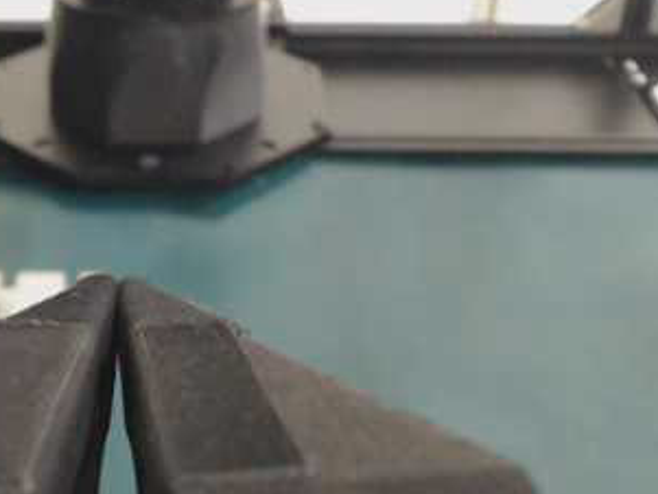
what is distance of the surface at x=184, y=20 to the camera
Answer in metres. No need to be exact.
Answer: Approximately 0.74 m.
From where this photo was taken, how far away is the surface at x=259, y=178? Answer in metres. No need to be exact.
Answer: It's 0.79 m away.
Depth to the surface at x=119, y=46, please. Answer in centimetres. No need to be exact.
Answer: It's roughly 74 cm from the lens.
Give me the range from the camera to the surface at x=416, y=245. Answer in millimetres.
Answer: Somewhere near 740 mm.
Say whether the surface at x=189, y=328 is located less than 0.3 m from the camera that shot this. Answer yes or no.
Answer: Yes
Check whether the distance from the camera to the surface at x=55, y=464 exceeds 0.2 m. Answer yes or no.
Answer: No
